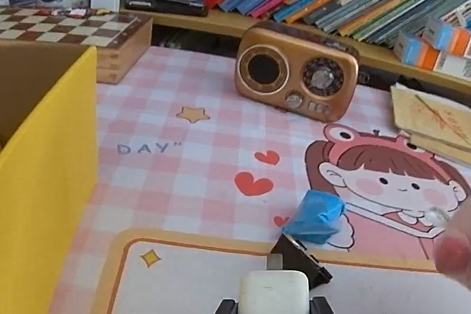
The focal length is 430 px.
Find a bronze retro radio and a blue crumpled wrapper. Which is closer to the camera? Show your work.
Bronze retro radio: pixel (297, 76), depth ≈ 46.0 cm
Blue crumpled wrapper: pixel (320, 213), depth ≈ 32.6 cm
Depths: 32.6 < 46.0
Closer: blue crumpled wrapper
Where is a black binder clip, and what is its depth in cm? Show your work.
Position in the image: (297, 256)
Edges: (277, 241), (320, 284)
Apparent span = √((320 − 277)² + (284 − 241)²) = 61 px
Real span ≈ 4.3 cm
Depth = focal length × real span ÷ apparent span = 430 × 4.3 ÷ 61 = 30.3 cm
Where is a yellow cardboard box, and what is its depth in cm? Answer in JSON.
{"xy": [4, 210], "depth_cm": 16.3}
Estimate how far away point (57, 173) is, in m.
0.231
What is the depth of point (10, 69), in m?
0.259
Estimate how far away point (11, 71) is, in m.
0.260
